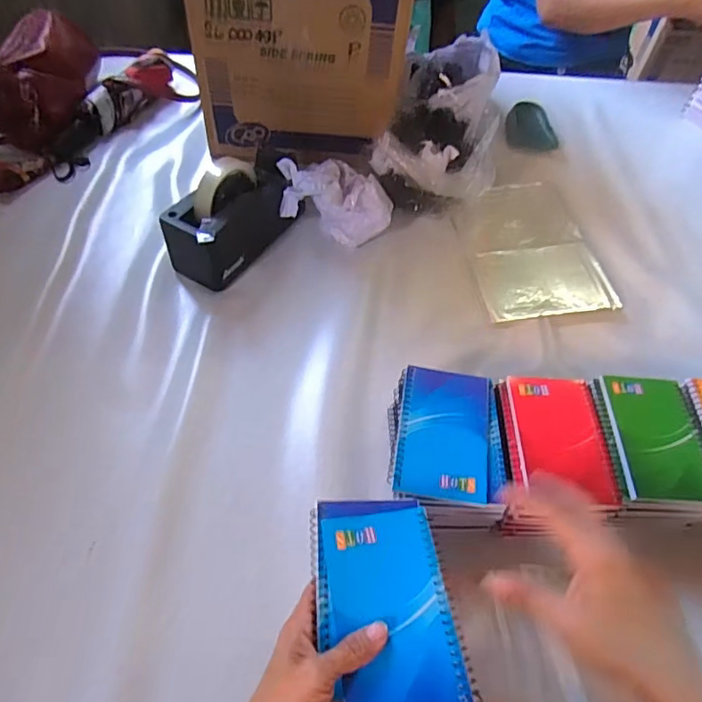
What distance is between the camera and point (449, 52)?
901 millimetres

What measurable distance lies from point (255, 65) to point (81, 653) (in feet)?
2.244

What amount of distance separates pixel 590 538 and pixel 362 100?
599 millimetres

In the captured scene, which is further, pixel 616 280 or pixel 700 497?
pixel 616 280

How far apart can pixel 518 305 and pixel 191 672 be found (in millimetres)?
527

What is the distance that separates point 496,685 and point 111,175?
0.779 m

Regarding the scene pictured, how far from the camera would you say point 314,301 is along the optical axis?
64.8cm

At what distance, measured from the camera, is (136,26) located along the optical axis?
1657mm

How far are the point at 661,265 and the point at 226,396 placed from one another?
0.619 m

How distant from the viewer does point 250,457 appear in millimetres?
528

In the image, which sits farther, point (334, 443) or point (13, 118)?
point (13, 118)

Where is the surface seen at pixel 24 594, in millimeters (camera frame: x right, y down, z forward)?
(-288, 215, 457)

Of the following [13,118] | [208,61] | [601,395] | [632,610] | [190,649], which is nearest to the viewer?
[632,610]

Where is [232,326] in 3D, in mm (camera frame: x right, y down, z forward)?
(-142, -29, 621)

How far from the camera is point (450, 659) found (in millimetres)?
342

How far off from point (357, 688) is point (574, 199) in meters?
0.710

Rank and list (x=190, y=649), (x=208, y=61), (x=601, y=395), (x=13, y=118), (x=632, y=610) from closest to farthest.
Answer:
(x=632, y=610)
(x=190, y=649)
(x=601, y=395)
(x=208, y=61)
(x=13, y=118)

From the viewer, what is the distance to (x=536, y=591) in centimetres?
35.0

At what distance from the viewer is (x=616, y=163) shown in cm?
82.7

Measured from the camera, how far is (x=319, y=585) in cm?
37.5

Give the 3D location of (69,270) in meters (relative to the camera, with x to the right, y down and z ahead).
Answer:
(-0.359, -0.103, 0.660)

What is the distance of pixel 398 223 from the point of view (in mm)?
735
